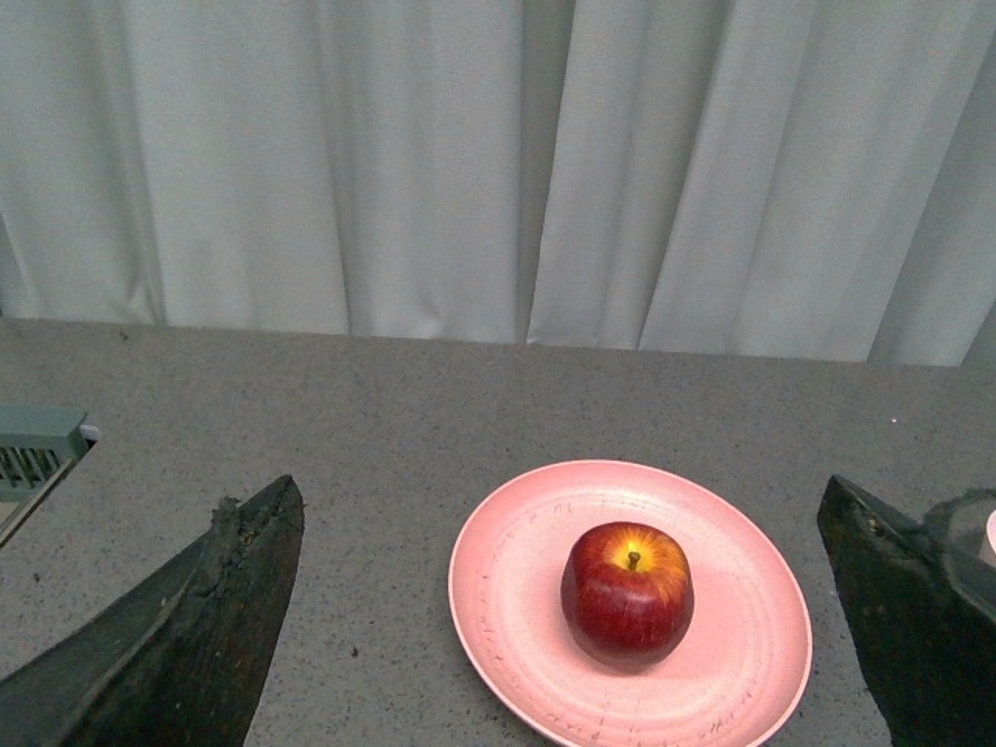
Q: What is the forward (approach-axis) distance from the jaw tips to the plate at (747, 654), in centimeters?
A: About 16.9 centimeters along the axis.
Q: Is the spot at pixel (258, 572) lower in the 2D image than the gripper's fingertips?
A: Yes.
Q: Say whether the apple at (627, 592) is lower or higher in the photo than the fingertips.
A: The apple at (627, 592) is lower in the photo.
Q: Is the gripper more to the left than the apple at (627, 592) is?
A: yes
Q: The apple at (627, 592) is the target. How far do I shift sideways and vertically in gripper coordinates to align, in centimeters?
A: Aligning the claw with the apple at (627, 592) in the gripper's frame takes 6.1 centimeters right and 20.0 centimeters down.
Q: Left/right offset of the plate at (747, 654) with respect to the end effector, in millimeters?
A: 146 millimeters right to line up with the plate at (747, 654).
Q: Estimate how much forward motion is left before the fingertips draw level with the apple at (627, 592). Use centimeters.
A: 15.6 centimeters forward.
